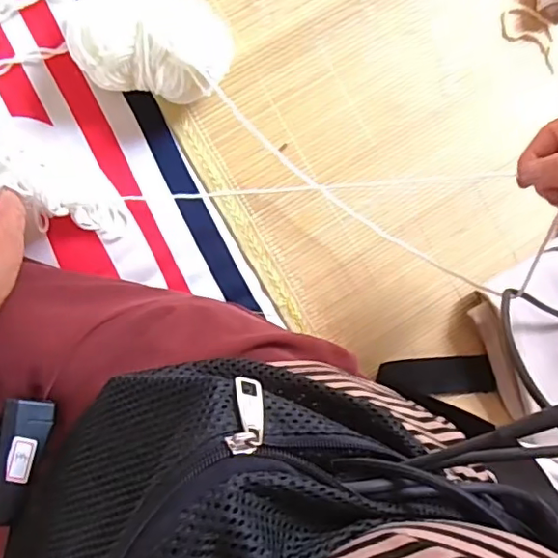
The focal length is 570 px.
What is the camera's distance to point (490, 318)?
498mm

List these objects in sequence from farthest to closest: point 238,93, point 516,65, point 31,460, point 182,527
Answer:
point 516,65, point 238,93, point 31,460, point 182,527

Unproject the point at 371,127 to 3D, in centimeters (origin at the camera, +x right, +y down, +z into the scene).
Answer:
(7.4, -12.6, 50.0)

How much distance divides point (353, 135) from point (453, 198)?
10.1 centimetres

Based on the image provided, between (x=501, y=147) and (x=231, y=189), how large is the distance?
0.239 meters

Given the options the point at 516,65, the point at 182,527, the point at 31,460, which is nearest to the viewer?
the point at 182,527

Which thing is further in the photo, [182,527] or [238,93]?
[238,93]

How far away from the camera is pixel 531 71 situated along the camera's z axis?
1.784 feet

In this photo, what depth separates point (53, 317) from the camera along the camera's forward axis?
35.0 centimetres

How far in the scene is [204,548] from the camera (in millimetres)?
195

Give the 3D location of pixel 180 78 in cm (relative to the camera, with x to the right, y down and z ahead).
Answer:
(-7.3, -14.4, 41.1)

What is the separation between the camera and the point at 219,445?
0.703ft

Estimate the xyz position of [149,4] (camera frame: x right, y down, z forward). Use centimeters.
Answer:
(-9.5, -19.6, 40.7)

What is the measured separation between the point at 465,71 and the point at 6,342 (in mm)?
435

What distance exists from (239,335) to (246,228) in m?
0.140

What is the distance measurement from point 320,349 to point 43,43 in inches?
12.38

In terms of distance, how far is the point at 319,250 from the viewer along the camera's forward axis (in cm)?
48.7

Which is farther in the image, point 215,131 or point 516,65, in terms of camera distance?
point 516,65

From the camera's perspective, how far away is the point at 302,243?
19.09 inches

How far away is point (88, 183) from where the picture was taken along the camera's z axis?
16.94 inches

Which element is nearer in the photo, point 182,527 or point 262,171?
point 182,527

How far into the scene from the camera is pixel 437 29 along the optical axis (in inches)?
20.38

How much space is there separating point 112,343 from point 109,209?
133mm
